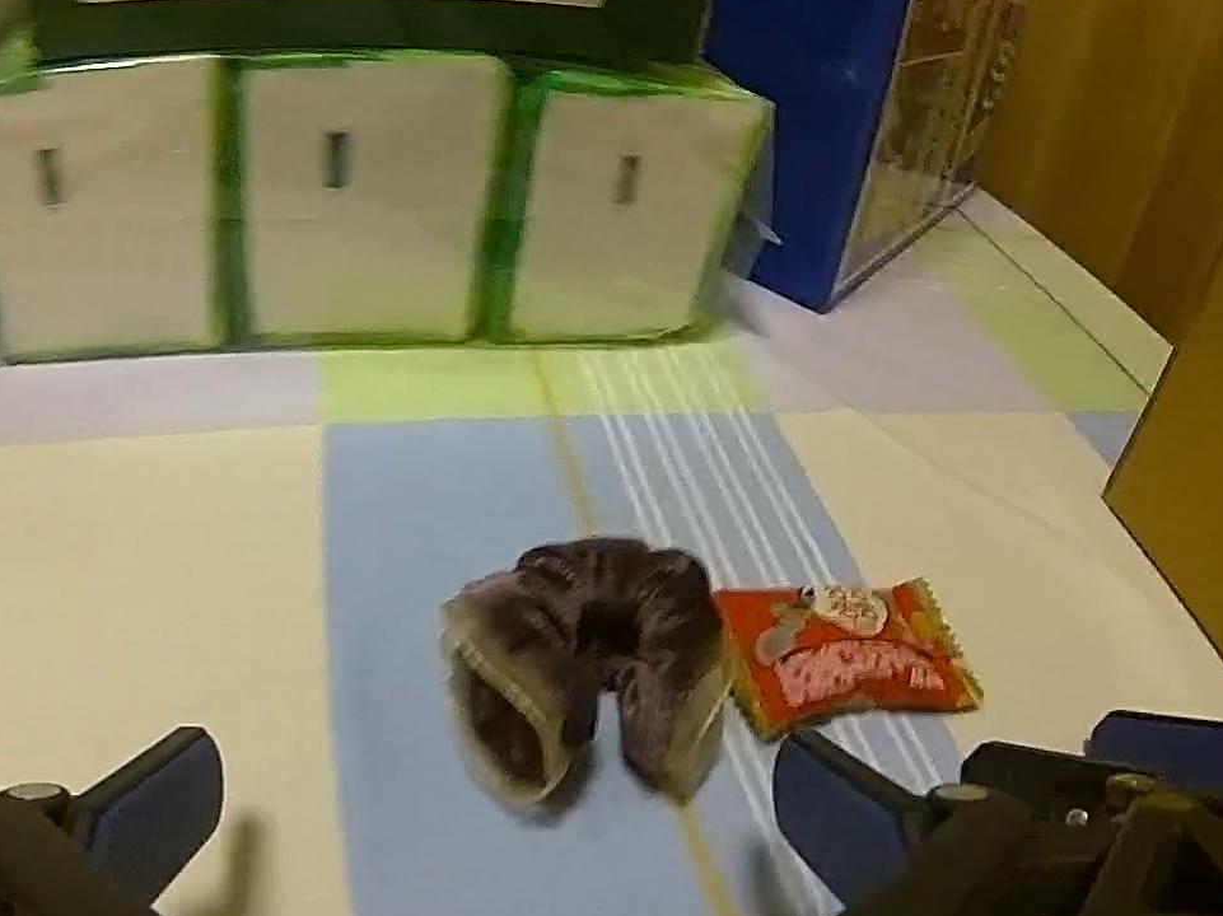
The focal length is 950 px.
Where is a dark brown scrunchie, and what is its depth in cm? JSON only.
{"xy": [587, 677], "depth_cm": 17.8}
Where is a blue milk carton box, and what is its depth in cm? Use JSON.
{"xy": [858, 22], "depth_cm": 29.7}
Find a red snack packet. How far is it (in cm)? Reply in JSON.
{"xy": [845, 660], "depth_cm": 20.9}
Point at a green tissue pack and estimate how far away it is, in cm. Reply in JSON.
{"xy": [355, 206], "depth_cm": 27.3}
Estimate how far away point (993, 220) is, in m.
0.504
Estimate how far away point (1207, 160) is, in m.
0.646
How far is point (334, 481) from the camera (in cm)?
25.6
